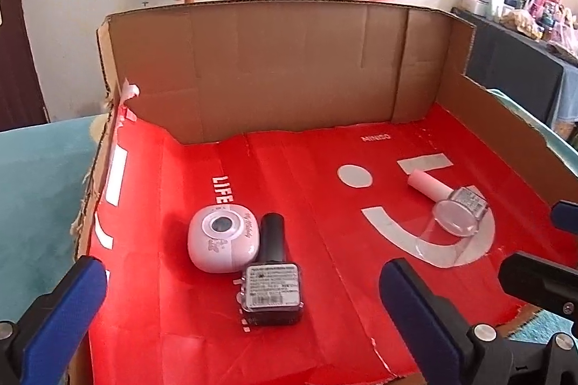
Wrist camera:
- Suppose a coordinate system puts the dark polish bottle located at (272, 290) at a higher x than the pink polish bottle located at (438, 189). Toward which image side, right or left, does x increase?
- Left.
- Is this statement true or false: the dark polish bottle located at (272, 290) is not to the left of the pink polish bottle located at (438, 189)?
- False.
